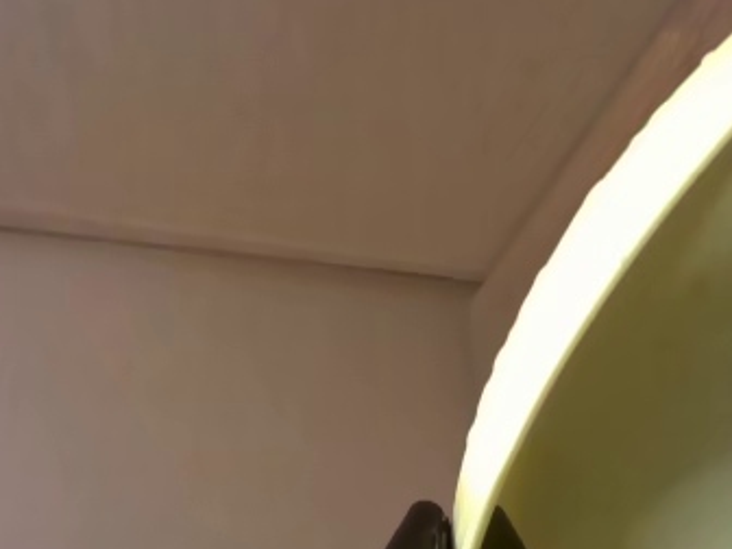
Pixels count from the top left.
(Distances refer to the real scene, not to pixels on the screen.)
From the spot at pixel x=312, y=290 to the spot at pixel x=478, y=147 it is 0.35 meters.
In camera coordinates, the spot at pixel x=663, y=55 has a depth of 0.56 meters.
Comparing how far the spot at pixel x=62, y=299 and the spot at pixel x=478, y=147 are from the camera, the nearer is the spot at pixel x=478, y=147.
